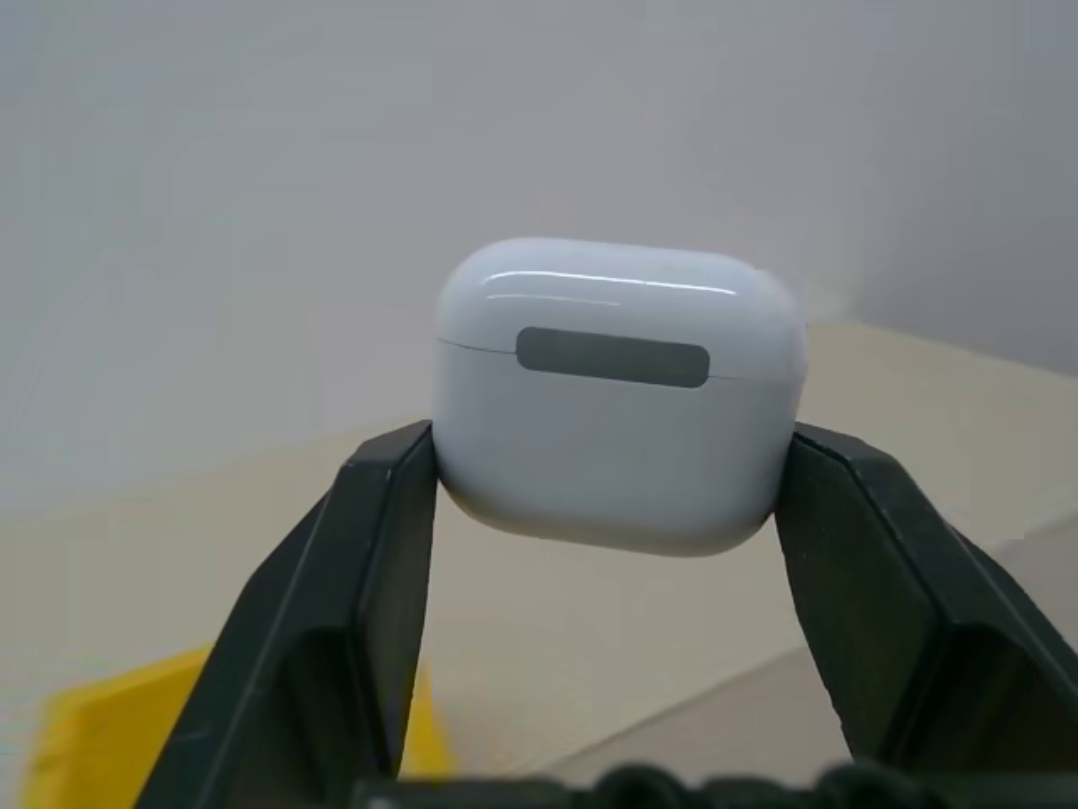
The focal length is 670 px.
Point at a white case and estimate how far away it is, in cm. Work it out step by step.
Location: (619, 383)
Endpoints: (436, 379), (793, 414)
Size in pixels = sqrt((793 - 436)^2 + (414 - 379)^2) = 359 px
Real size: about 4.7 cm
Depth = focal length * real size / size in pixels = 670 * 4.7 / 359 = 8.8 cm
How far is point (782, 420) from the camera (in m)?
0.085
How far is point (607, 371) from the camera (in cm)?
8.5
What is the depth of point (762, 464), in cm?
8.7
